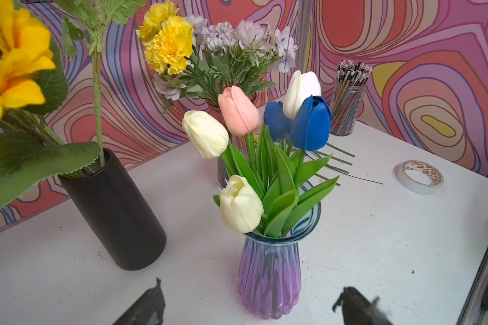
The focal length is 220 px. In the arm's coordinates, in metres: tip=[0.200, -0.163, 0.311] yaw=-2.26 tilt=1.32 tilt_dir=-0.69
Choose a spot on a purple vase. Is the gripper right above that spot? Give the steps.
Purple vase: at (269, 284)
Going straight down, the gripper lands: below the image
Offset right in the image ≈ 0.024 m
Offset up in the image ≈ 0.094 m
Image right, in the arm's axes = (cos(yaw), sin(yaw)) = (cos(-2.26), sin(-2.26)) = (-0.636, -0.772)
Image up, in the arm's axes = (-sin(yaw), cos(yaw)) = (0.772, -0.636)
Move = offset right × image right + offset up × image up = 0.024 × (-0.636, -0.772) + 0.094 × (0.772, -0.636) = (0.057, -0.078) m
Target = tip + move = (0.200, -0.163) + (0.057, -0.078) = (0.257, -0.241) m
Distance to move = √(0.057² + (-0.078)²) = 0.097 m
Lined up (within 0.02 m)? 0.097 ≥ 0.02, so no
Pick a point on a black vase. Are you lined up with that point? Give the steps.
Black vase: at (109, 200)
Going straight down, the gripper lands: below the image
Offset right in the image ≈ -0.200 m
Offset up in the image ≈ 0.178 m
Image right, in the arm's axes = (cos(yaw), sin(yaw)) = (cos(-2.26), sin(-2.26)) = (-0.636, -0.772)
Image up, in the arm's axes = (-sin(yaw), cos(yaw)) = (0.772, -0.636)
Move = offset right × image right + offset up × image up = -0.200 × (-0.636, -0.772) + 0.178 × (0.772, -0.636) = (0.265, 0.041) m
Target = tip + move = (0.200, -0.163) + (0.265, 0.041) = (0.465, -0.122) m
Distance to move = √(0.265² + 0.041²) = 0.268 m
Lined up (within 0.02 m)? 0.268 ≥ 0.02, so no
